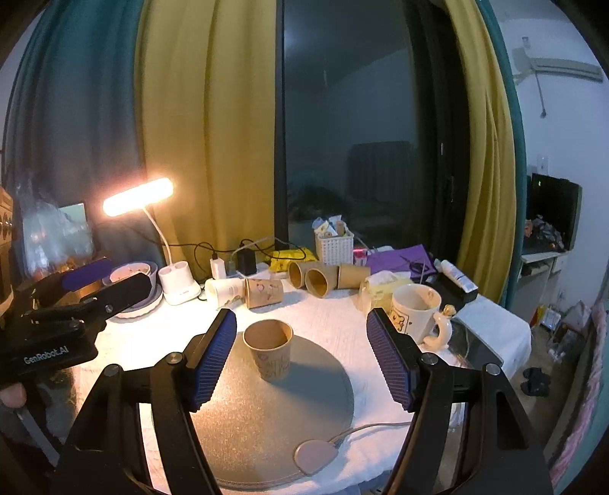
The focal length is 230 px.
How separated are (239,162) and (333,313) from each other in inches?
16.93

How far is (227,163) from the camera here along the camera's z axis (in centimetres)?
54.0

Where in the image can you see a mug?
[417, 310]

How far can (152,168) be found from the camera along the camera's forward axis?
0.454m

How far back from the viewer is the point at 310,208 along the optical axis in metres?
0.851

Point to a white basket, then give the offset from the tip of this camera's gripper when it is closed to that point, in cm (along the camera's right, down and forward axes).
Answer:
(334, 248), offset (9.1, -4.1, 51.6)

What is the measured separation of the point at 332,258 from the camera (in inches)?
25.71

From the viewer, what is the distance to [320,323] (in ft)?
1.561

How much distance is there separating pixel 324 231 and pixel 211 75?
20.74 inches

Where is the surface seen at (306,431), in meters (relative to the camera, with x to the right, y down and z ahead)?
(0.006, 0.238, 0.240)

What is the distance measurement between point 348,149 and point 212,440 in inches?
38.00

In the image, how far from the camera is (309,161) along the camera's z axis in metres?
0.793

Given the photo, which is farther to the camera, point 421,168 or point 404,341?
point 421,168

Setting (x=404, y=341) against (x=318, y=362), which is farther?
(x=318, y=362)

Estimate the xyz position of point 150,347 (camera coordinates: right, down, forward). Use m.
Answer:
(-0.308, 0.198, 0.375)

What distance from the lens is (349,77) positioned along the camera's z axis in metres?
0.760

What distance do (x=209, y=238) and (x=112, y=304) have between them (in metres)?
0.545

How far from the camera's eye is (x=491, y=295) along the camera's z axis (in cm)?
85.3

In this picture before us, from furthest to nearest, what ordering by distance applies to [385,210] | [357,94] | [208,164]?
1. [385,210]
2. [357,94]
3. [208,164]

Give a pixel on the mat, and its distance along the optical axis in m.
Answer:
(304, 403), 0.286 m
